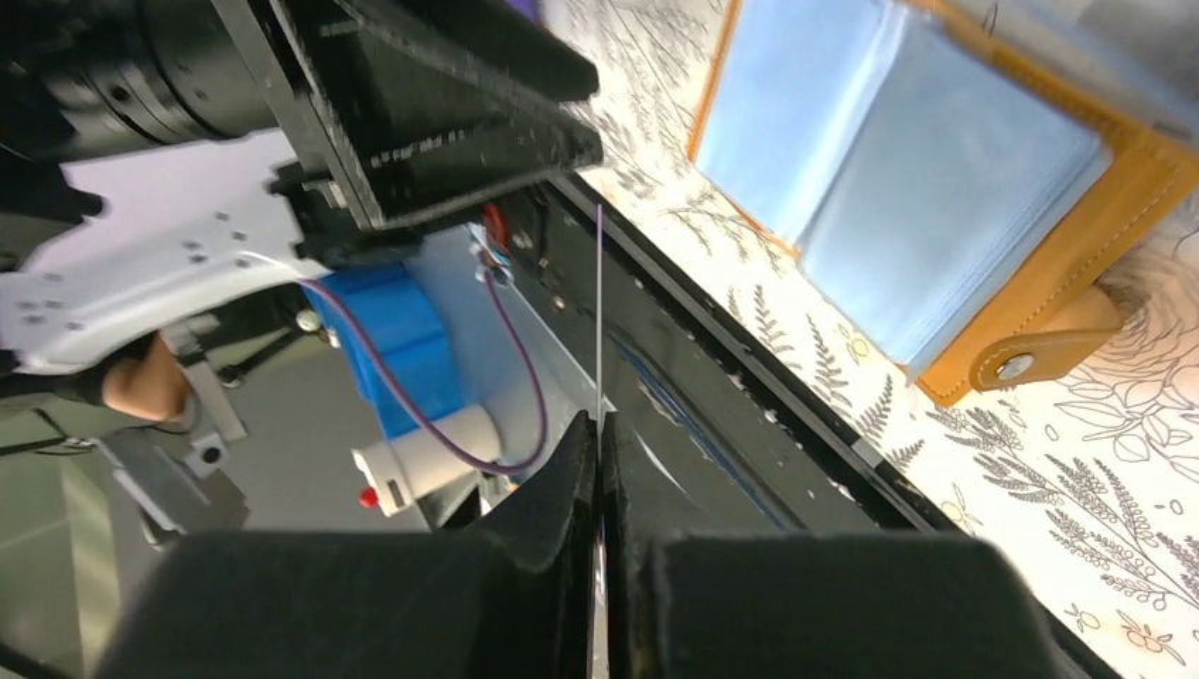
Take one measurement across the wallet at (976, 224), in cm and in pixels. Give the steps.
Actual span ≈ 16.4 cm
Endpoints: (712, 65), (1126, 315)
Apparent span = √((1126 - 712)² + (315 - 65)²) = 484 px
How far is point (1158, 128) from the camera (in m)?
0.147
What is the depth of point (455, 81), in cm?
18.9
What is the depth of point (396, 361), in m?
0.778
